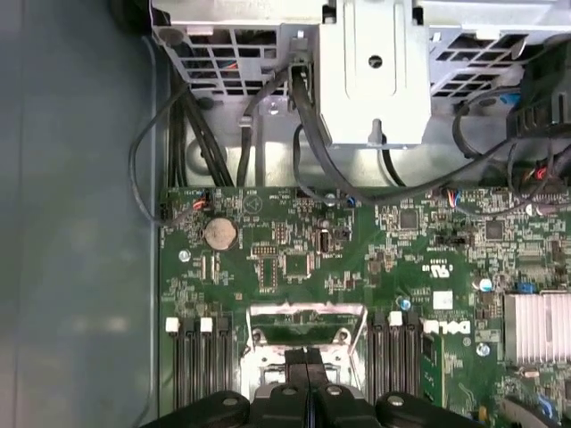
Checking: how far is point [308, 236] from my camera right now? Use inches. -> It's about 9.1 in away.
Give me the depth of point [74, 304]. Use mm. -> About 136 mm from the camera.
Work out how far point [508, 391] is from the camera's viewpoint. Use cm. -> I'd say 23.0 cm.
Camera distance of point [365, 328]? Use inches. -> 9.0 in.
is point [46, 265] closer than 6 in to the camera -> yes
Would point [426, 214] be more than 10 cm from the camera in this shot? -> yes
